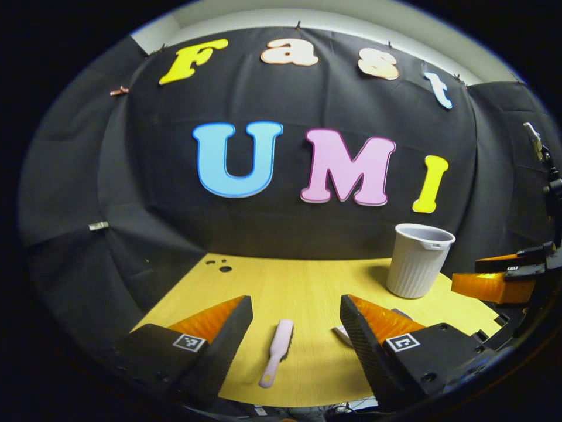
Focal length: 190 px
### Which is farther away in this picture, the yellow desktop seen at <293, 281> or the grey ribbed garbage bin seen at <418, 259>?
The yellow desktop

### How far away from the viewer does the small pale pink broom seen at <277, 350> sit? Round it. Spell it out.
Thirty centimetres

### camera to the spot at pixel <172, 108> distance pls
Round it. Spell it out.
Fifty-eight centimetres

### How far from the camera would you say the spot at pixel <387, 126> is? Round it. Spell it out.
Fifty-eight centimetres

### Estimate the camera's range to the spot at pixel <140, 252>. Round it. Spell it out.
Seventy-one centimetres

### From where this photo was taken, how far away is the spot at pixel <408, 288>? Round it. Spell it out.
Forty-seven centimetres

### Is it the spot at pixel <362, 224> or the spot at pixel <311, 91> that's closer to the camera?
The spot at pixel <311, 91>

### How far back from the lens is the spot at pixel <352, 234>? Round it. Spell it out.
Seventy-six centimetres

